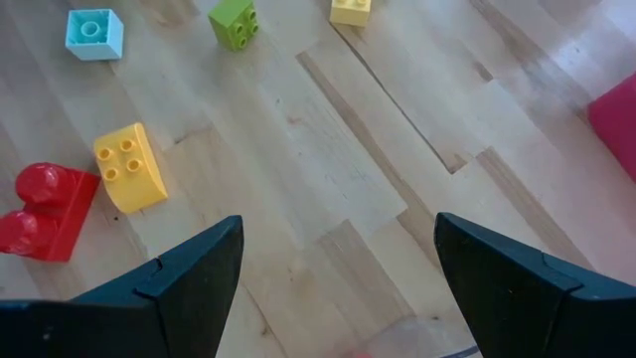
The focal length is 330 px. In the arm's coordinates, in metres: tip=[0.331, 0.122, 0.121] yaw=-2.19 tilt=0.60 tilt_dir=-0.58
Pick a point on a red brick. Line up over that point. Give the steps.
Red brick: at (45, 211)
Going straight down, the gripper lands at: (337, 246)
Gap right in the image: about -0.192 m
Gap up in the image: about 0.021 m
Image right, in the arm's axes = (cos(yaw), sin(yaw)) = (cos(-2.19), sin(-2.19)) = (-0.580, -0.814)
Image up, in the arm's axes = (-sin(yaw), cos(yaw)) = (0.814, -0.580)
Move = gap right * image right + gap up * image up = -0.192 * (-0.580, -0.814) + 0.021 * (0.814, -0.580) = (0.128, 0.144) m
Goal = tip + move = (0.331, 0.122) + (0.128, 0.144) = (0.459, 0.266) m
Distance to move = sqrt(0.128^2 + 0.144^2) = 0.193 m
Lined up before the move (within 0.02 m)? 0.193 >= 0.02, so no
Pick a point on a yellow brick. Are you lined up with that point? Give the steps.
Yellow brick: at (129, 167)
Going straight down, the gripper lands at: (337, 246)
Gap right in the image: about -0.144 m
Gap up in the image: about 0.052 m
Image right, in the arm's axes = (cos(yaw), sin(yaw)) = (cos(-2.19), sin(-2.19)) = (-0.580, -0.814)
Image up, in the arm's axes = (-sin(yaw), cos(yaw)) = (0.814, -0.580)
Move = gap right * image right + gap up * image up = -0.144 * (-0.580, -0.814) + 0.052 * (0.814, -0.580) = (0.126, 0.087) m
Goal = tip + move = (0.331, 0.122) + (0.126, 0.087) = (0.457, 0.209) m
Distance to move = sqrt(0.126^2 + 0.087^2) = 0.153 m
Lined up (within 0.02 m)? 0.153 >= 0.02, so no
